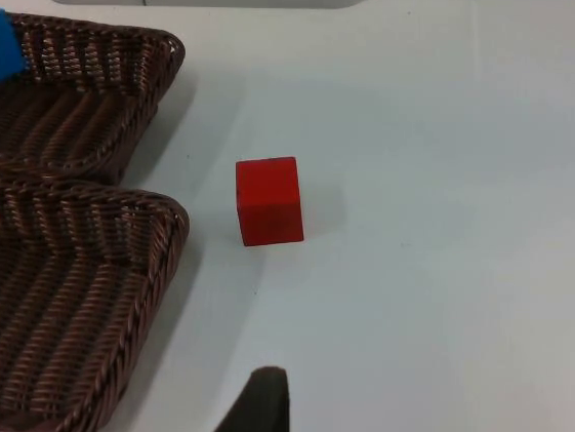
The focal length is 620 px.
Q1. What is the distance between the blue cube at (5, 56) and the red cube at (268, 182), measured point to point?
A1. 24.4 cm.

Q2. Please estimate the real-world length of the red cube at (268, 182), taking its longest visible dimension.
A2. 6.7 cm.

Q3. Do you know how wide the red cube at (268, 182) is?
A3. 4.7 cm.

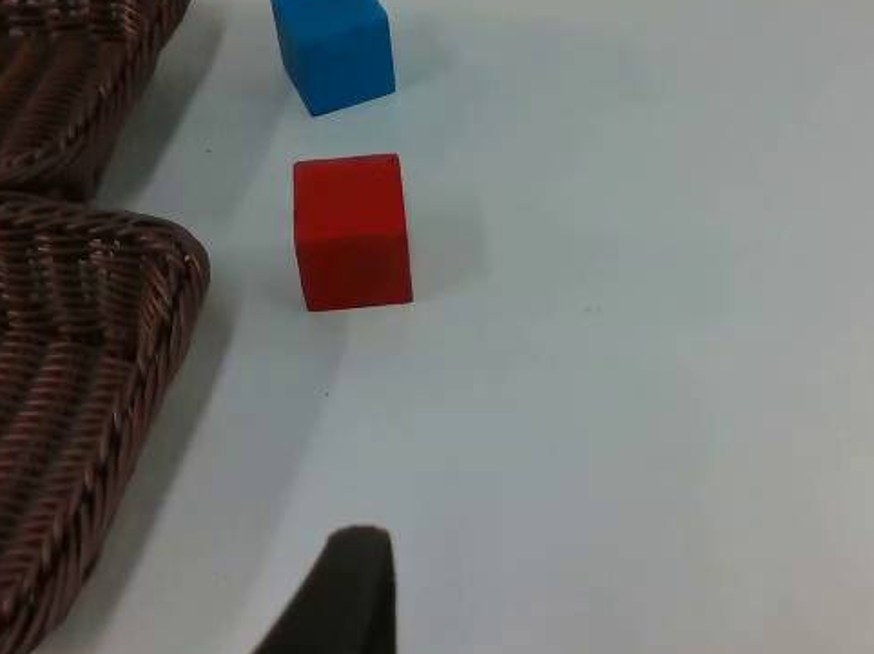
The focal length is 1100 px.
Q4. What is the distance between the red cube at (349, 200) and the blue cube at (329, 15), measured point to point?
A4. 13.1 cm.

